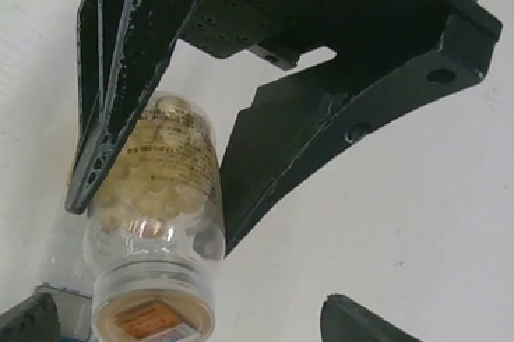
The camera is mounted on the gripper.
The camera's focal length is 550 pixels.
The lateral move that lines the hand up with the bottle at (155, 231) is 11mm left.
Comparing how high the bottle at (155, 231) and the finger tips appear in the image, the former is higher.
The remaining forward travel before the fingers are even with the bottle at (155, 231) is 31mm.
